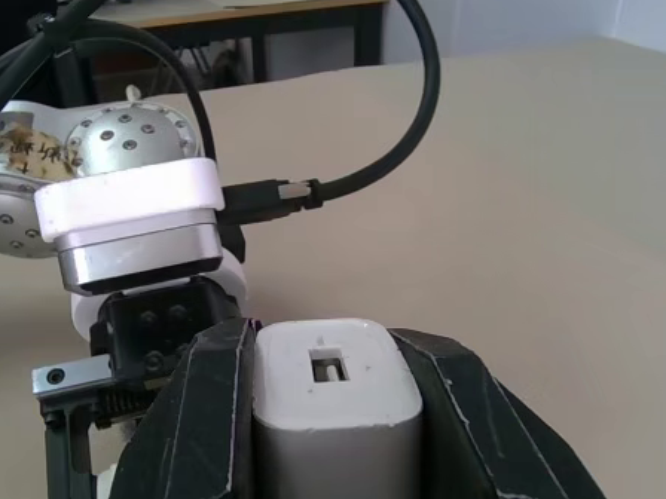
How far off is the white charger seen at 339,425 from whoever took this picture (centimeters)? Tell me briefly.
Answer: 7.1 cm, roughly.
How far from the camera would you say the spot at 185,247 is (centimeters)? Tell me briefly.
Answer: Roughly 15.1 cm from the viewpoint.
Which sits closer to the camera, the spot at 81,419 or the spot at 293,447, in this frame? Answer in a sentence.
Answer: It looks like the spot at 293,447 is nearer.
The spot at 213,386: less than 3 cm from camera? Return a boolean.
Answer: False
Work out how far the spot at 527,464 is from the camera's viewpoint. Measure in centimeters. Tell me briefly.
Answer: Around 6.3 cm.
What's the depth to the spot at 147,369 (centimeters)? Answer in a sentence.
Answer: The depth is 17.1 cm.
